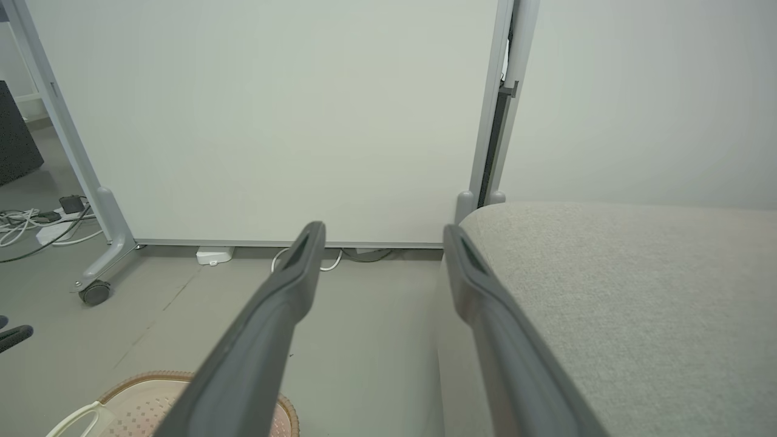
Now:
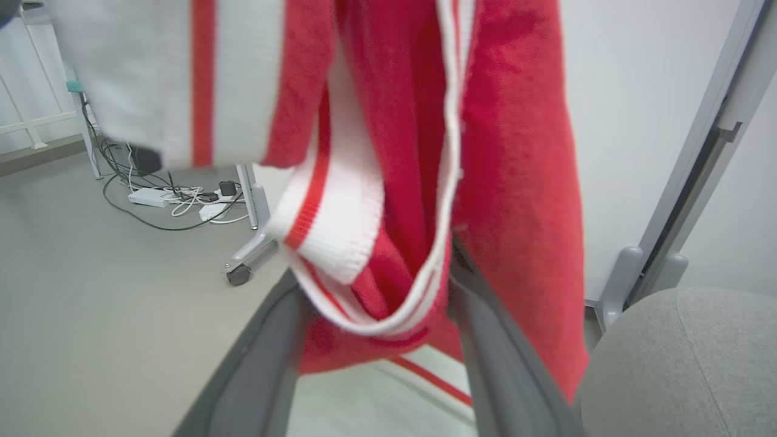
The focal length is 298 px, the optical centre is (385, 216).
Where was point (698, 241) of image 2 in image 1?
[509, 179]
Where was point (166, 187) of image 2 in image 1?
out of view
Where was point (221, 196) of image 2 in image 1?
[64, 215]
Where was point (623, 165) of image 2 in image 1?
[444, 124]
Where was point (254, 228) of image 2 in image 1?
[110, 242]
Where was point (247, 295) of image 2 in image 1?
[111, 312]
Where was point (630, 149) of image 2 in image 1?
[446, 111]
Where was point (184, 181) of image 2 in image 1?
[10, 205]
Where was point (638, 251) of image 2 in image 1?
[470, 194]
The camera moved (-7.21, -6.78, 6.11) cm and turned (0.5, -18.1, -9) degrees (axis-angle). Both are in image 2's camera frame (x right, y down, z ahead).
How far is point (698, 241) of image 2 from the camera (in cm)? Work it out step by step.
Match in image 1: (509, 179)
Lens distortion: too large to triangulate
Estimated depth: about 53.5 cm
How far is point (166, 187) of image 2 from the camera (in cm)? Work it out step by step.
Match in image 1: out of view, so can't triangulate
Estimated depth: about 143.8 cm
